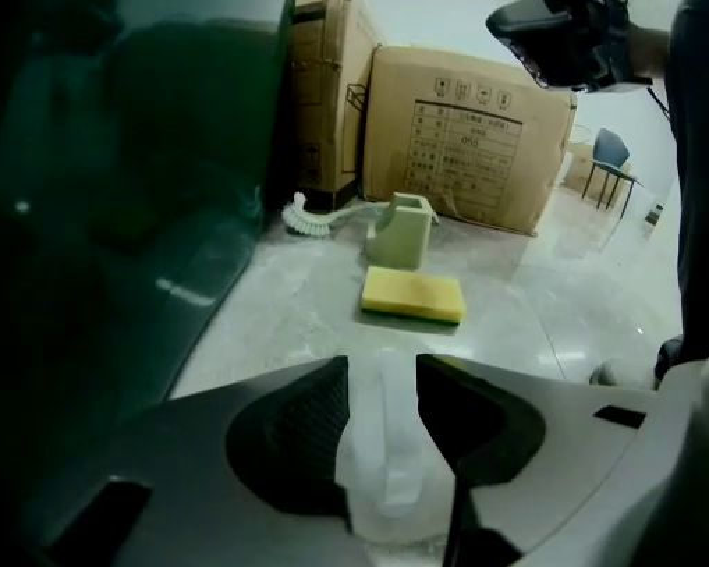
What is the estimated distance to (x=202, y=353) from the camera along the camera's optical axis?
0.801ft

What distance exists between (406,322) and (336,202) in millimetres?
367

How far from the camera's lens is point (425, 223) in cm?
32.7

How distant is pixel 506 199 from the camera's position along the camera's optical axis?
0.468 meters

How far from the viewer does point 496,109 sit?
33.4 centimetres

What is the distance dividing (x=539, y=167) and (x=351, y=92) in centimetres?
51.8

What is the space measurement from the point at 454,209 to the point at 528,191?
0.722 ft

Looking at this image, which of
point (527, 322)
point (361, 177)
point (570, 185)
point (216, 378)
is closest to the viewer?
point (216, 378)

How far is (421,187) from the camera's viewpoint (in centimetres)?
54.4

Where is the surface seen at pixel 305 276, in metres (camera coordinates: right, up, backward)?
(-0.083, 0.011, -0.360)

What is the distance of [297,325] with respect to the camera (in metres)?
0.286

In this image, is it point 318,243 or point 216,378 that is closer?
point 216,378

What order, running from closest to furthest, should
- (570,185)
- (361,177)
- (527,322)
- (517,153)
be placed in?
1. (527,322)
2. (517,153)
3. (361,177)
4. (570,185)

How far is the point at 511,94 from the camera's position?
0.968 feet

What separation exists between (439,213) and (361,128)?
0.342m

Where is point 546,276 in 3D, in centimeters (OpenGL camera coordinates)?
(43.4, 0.4, -36.8)

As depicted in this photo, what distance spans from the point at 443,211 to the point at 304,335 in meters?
0.521

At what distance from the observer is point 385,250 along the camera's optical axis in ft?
1.229

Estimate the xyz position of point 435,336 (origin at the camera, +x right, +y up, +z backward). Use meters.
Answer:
(0.109, -0.074, -0.274)

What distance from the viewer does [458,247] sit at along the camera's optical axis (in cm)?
44.8

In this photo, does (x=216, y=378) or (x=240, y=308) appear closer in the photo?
(x=216, y=378)

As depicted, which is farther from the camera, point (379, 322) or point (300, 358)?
point (379, 322)

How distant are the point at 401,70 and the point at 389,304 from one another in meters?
0.559
